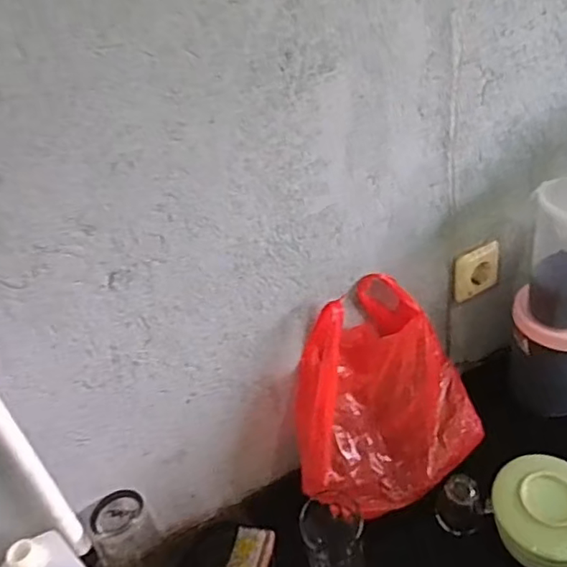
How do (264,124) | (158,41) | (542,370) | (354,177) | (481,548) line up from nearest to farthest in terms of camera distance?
1. (158,41)
2. (264,124)
3. (354,177)
4. (481,548)
5. (542,370)

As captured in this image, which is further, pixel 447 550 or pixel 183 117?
pixel 447 550

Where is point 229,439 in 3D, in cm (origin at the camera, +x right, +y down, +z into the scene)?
(-6.8, 19.9, 75.4)

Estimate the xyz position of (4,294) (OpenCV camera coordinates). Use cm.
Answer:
(-24.0, 0.8, 51.0)

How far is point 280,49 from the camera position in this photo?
0.49 m

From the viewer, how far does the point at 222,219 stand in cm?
56.9

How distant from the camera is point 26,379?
569mm

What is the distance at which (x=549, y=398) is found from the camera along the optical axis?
87.6cm

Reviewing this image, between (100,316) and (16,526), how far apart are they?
0.28 metres

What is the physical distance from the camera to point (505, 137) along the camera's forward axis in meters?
0.70

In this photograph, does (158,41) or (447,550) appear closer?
(158,41)

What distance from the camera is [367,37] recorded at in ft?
1.74

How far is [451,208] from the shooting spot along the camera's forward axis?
2.363ft

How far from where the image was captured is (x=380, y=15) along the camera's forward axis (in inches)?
20.62

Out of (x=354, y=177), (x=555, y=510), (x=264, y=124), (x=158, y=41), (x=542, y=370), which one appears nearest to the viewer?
(x=158, y=41)

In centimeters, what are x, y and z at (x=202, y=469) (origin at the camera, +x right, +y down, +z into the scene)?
(-10.2, 23.7, 75.8)

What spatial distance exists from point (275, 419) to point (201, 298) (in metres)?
0.25

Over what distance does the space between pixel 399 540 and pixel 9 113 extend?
687 millimetres

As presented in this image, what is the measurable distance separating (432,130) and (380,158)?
0.07m

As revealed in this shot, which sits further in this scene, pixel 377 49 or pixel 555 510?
pixel 555 510

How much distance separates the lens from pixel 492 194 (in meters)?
0.75

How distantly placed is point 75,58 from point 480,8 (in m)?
0.42

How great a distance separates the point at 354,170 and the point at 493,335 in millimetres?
445
